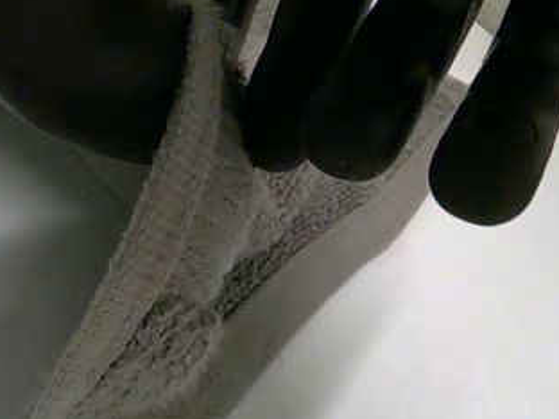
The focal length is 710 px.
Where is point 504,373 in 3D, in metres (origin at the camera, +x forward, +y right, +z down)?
(0.259, 0.082, 0.060)

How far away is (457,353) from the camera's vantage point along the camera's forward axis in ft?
0.827

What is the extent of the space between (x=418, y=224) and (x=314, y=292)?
3.61 inches

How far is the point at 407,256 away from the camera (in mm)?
282

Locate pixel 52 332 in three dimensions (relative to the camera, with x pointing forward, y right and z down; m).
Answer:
(0.165, -0.054, 0.029)

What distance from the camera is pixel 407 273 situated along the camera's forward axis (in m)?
0.274

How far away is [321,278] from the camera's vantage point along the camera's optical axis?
0.784ft

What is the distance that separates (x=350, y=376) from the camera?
214 millimetres

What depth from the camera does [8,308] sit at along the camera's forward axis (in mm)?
162

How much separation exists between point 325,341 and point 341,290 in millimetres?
27

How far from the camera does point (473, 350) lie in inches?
10.21

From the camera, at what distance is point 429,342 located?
0.247 metres

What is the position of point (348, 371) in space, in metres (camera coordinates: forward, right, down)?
(0.216, 0.021, 0.050)

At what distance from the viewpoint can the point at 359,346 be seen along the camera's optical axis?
0.742 feet
